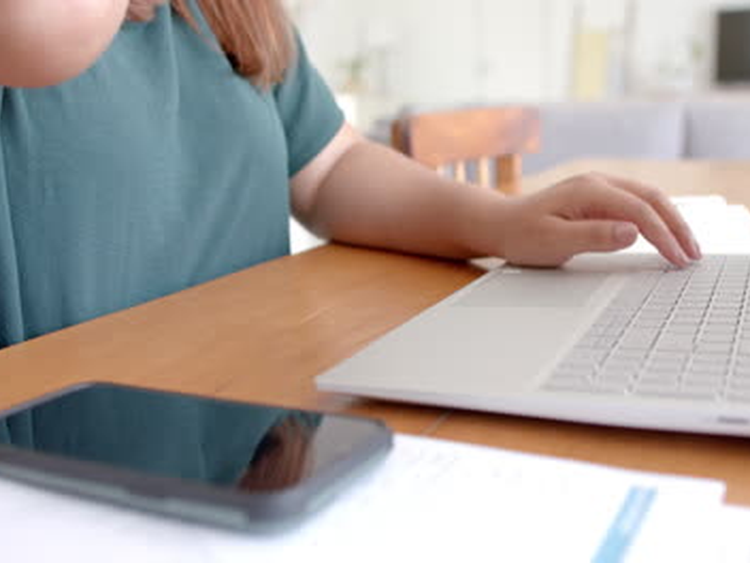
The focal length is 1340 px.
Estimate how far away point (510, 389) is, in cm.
54.1
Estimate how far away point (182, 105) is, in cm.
84.5
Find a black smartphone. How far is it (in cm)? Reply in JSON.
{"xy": [177, 451], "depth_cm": 49.7}
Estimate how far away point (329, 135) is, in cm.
95.5
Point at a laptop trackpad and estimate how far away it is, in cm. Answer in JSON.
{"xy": [533, 288], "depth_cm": 69.4}
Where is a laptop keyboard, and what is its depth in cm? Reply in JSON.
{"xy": [697, 335], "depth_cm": 58.2}
